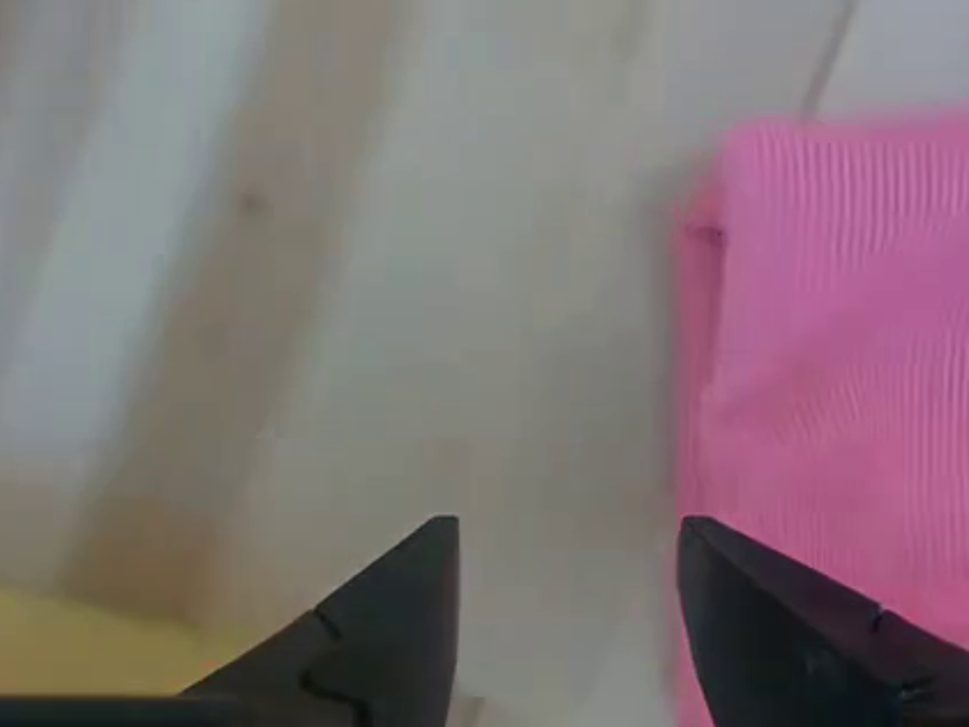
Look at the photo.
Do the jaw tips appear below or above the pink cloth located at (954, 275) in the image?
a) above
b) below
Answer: b)
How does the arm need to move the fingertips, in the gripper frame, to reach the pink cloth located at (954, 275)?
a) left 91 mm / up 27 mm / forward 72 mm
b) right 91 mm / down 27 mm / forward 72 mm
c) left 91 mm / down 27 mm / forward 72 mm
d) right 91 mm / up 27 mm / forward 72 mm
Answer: d)
